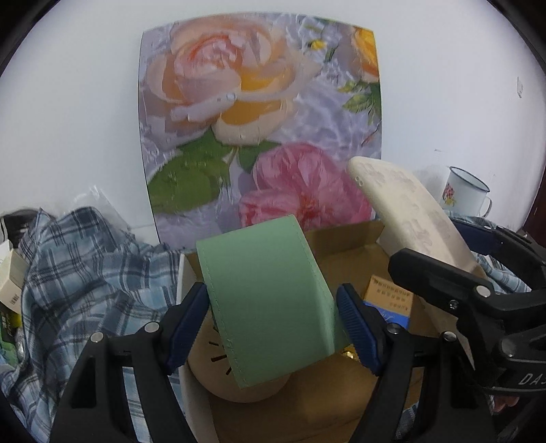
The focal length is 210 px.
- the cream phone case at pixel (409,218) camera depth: 9cm
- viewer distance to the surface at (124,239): 23cm
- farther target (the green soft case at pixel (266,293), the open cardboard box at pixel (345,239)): The open cardboard box
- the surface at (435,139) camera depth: 31cm
